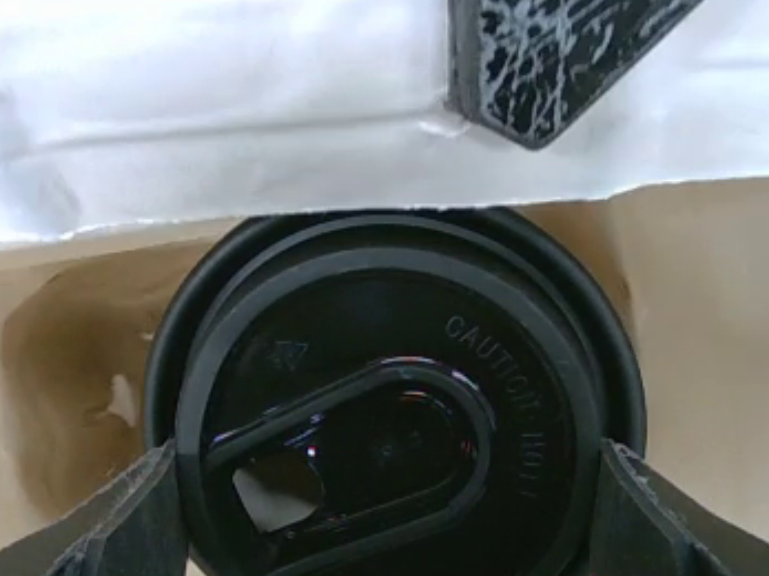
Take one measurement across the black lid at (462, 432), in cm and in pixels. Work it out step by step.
Real size ≈ 8.5 cm
Opposite edges: (149, 438), (643, 430)
Size in pixels = sqrt((643 - 149)^2 + (438 - 430)^2) = 494 px
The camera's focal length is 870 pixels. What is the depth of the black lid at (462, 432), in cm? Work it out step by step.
Depth = focal length * real size / size in pixels = 870 * 8.5 / 494 = 15.0 cm
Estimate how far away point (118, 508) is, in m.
0.11
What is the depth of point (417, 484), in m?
0.14
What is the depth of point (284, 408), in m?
0.14
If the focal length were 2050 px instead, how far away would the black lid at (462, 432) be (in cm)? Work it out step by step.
Depth = focal length * real size / size in pixels = 2050 * 8.5 / 494 = 35.3 cm
